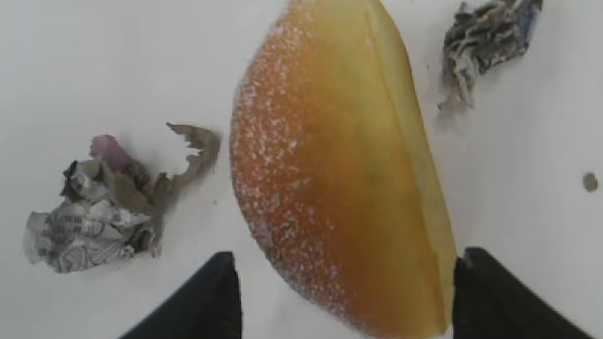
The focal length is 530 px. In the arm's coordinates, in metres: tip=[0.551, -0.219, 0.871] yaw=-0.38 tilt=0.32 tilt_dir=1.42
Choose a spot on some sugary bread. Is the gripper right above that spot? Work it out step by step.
Sugary bread: at (337, 153)
Where the gripper would land: (349, 235)
Gap right in the picture ≈ -0.004 m
Gap up in the picture ≈ 0.022 m
Picture right, in the arm's axes = (cos(yaw), sin(yaw)) = (cos(-0.38), sin(-0.38)) = (0.929, -0.371)
Picture up, in the arm's axes = (-sin(yaw), cos(yaw)) = (0.371, 0.929)
Move = gap right * picture right + gap up * picture up = -0.004 * (0.929, -0.371) + 0.022 * (0.371, 0.929) = (0.004, 0.022) m
Target = tip + move = (0.551, -0.219) + (0.004, 0.022) = (0.555, -0.197) m
Distance to move = sqrt(0.004^2 + 0.022^2) = 0.022 m
Lined up (within 0.02 m)? 0.022 >= 0.02, so no
